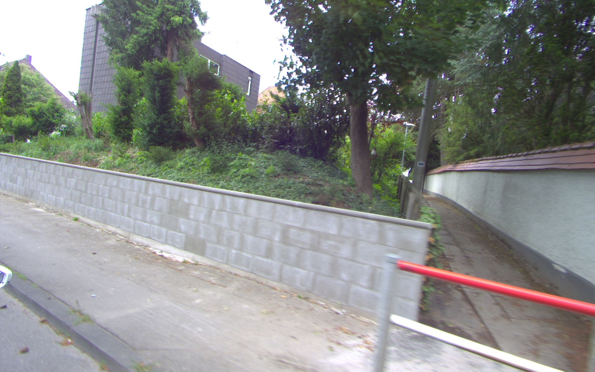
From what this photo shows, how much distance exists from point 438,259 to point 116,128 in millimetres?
11509

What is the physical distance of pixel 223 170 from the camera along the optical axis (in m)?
7.84

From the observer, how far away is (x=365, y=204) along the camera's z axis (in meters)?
6.67

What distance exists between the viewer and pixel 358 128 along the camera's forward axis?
7.62m

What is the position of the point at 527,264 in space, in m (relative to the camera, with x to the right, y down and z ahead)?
(4.35, 1.29, 5.81)

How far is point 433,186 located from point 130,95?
2226cm

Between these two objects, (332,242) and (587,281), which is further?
(587,281)

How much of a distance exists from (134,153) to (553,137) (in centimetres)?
1116

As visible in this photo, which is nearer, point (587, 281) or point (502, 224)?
point (587, 281)

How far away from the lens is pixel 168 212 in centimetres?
540

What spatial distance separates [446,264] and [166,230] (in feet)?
17.1

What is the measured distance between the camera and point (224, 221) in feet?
15.5

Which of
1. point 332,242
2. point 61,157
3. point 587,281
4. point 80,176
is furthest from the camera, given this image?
point 61,157

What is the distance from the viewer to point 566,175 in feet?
15.8

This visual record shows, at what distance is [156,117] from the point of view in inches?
377

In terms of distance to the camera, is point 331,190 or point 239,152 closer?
point 331,190

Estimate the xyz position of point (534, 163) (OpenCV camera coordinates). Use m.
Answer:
(4.56, -0.57, 5.93)

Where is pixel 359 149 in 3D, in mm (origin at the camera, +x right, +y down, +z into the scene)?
(1494, -1070, 7547)

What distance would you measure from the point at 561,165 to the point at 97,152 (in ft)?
43.9

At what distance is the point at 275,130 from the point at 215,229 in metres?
5.57

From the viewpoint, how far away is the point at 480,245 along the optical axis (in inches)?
279

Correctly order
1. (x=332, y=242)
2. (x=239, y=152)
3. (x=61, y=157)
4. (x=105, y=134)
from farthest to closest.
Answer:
(x=105, y=134) → (x=61, y=157) → (x=239, y=152) → (x=332, y=242)

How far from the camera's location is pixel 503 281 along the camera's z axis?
5.11 metres
